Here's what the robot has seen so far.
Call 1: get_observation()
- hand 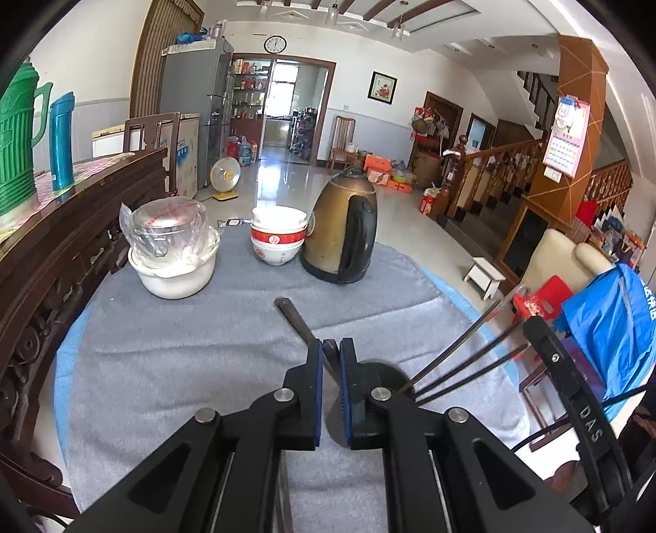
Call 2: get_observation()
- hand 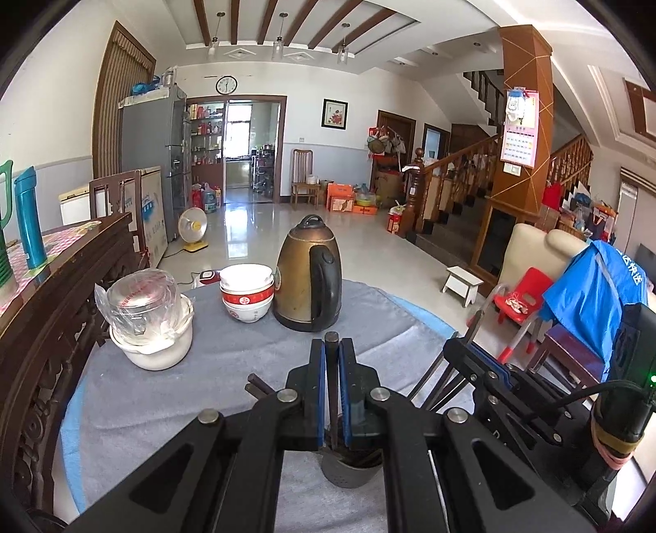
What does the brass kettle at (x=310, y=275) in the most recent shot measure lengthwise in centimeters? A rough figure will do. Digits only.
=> 24
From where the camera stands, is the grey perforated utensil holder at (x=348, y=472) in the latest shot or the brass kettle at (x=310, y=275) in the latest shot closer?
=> grey perforated utensil holder
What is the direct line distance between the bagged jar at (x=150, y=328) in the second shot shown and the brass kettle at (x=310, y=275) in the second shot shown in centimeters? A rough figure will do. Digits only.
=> 31
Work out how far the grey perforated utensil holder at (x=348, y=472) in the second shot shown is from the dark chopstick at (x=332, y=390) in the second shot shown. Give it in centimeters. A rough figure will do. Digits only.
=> 18
